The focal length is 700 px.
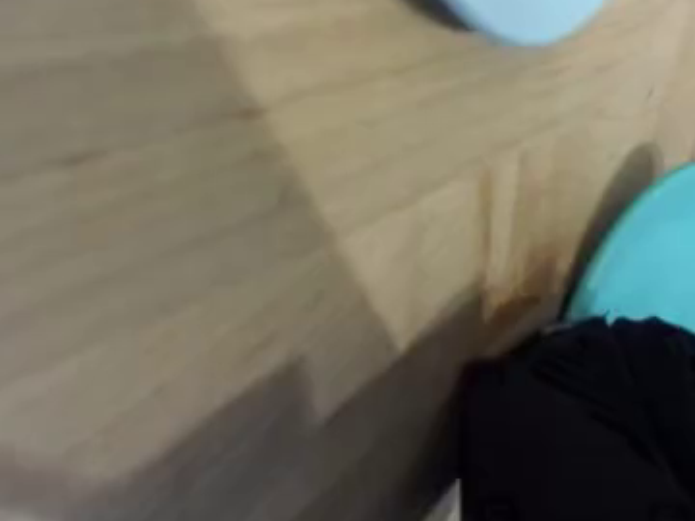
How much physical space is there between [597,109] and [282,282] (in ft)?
0.370

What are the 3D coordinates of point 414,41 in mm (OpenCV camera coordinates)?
(9, -30, 98)

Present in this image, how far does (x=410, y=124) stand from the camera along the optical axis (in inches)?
4.09

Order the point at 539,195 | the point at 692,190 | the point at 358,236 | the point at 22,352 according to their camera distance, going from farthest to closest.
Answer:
the point at 692,190
the point at 539,195
the point at 358,236
the point at 22,352

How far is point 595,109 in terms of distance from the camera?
16.9 centimetres

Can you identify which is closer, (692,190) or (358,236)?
(358,236)

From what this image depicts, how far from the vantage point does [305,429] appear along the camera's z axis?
4.21 inches

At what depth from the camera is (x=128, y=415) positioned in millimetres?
78

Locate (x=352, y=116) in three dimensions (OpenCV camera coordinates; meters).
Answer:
(0.001, -0.019, 0.092)

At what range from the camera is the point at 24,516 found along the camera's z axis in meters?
0.071

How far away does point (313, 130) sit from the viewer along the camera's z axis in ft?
0.286

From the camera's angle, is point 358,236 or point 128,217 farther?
point 358,236

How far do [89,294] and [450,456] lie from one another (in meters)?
0.112

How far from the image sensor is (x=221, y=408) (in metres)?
0.089

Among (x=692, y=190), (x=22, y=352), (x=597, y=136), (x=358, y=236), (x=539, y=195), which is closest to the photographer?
(x=22, y=352)

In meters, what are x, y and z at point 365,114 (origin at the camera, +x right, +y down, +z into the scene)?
(0.003, -0.019, 0.094)

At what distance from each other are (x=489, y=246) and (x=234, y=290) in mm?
71

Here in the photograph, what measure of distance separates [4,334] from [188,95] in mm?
27

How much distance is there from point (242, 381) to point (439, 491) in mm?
88

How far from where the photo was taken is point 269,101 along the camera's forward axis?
3.14 inches

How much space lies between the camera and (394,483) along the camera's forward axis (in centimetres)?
14.0

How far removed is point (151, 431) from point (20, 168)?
0.034 meters

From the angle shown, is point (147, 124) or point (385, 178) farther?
point (385, 178)
